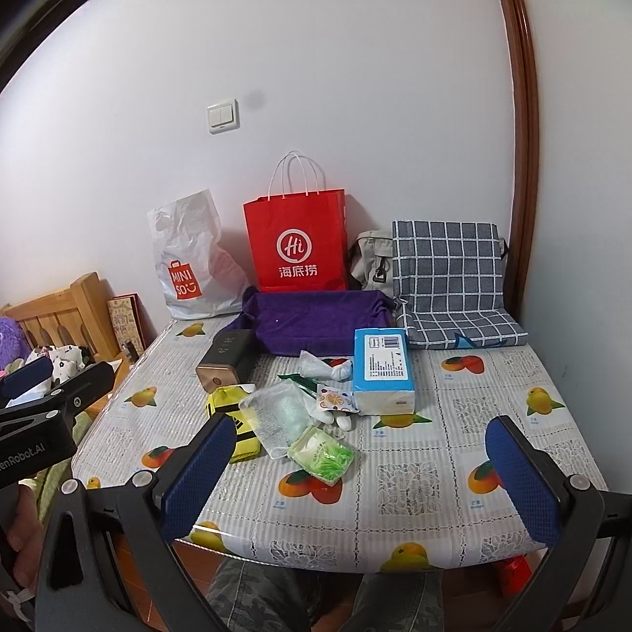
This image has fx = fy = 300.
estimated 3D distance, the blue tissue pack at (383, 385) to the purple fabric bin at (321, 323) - 28.9 cm
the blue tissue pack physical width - 8.7 cm
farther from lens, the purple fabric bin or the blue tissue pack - the purple fabric bin
